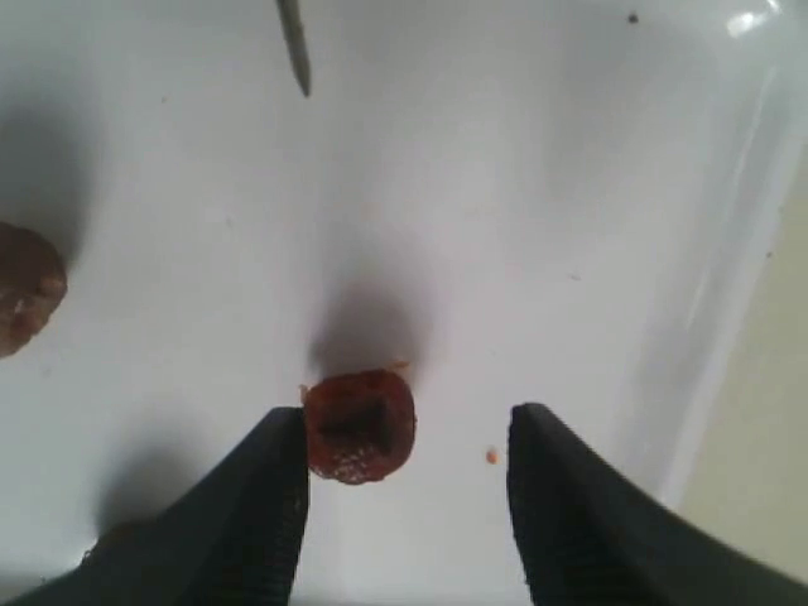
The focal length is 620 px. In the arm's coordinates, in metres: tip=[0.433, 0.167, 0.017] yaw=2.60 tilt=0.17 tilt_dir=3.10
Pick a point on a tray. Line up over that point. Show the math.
Tray: at (568, 188)
Going straight down, the gripper lands at: (399, 417)
Error right in the picture ≈ 0.043 m
Error up in the picture ≈ 0.047 m
Picture right, in the arm's axes = (cos(yaw), sin(yaw)) = (cos(2.60), sin(2.60)) = (-0.857, 0.516)
Picture up, in the arm's axes = (-sin(yaw), cos(yaw)) = (-0.516, -0.857)
Move = error right * picture right + error up * picture up = 0.043 * (-0.857, 0.516) + 0.047 * (-0.516, -0.857) = (-0.061, -0.018) m
Goal = tip + move = (0.433, 0.167) + (-0.061, -0.018) = (0.372, 0.149) m
Distance to move = sqrt((-0.061)^2 + (-0.018)^2) = 0.064 m
Lined up before the move (within 0.02 m)? 0.064 >= 0.02, so no
